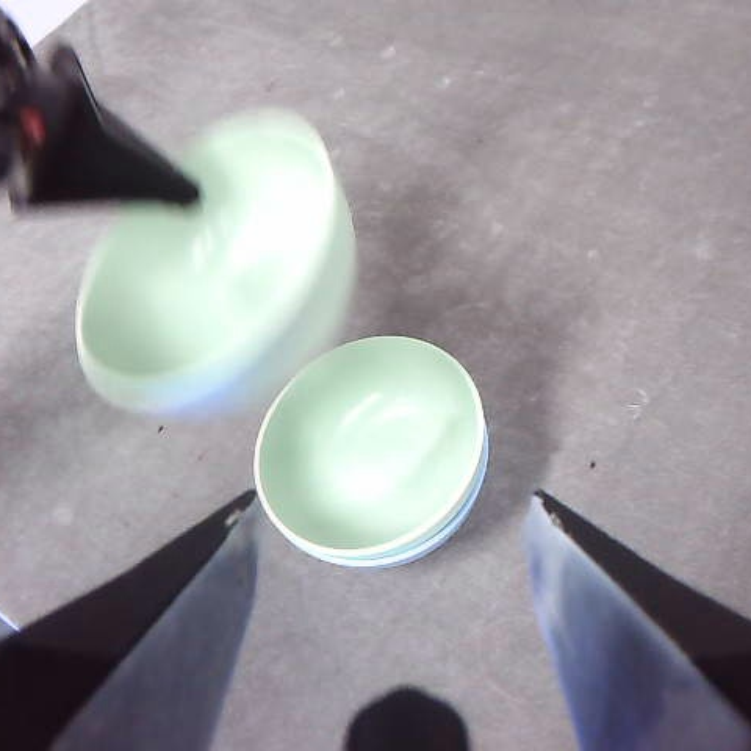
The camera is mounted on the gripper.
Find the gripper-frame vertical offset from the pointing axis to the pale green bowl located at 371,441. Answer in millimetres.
down by 130

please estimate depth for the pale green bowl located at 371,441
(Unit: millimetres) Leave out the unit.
446

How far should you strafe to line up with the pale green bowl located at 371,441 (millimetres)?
left by 15

